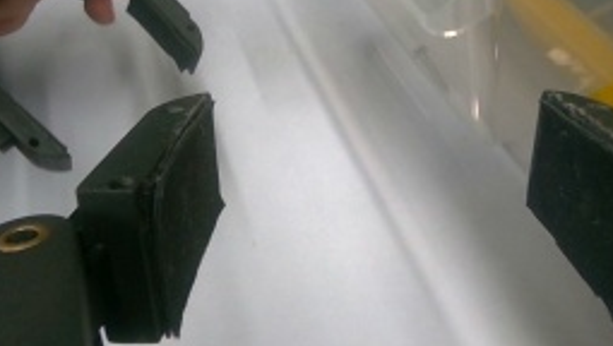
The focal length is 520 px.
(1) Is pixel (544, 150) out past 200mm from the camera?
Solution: No.
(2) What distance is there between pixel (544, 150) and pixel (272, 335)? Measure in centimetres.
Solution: About 13.7cm.
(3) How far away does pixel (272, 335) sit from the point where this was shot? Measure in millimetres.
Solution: About 202mm.
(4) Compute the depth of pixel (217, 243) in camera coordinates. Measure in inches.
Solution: About 9.0in.
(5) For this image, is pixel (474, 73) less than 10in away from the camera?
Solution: Yes.
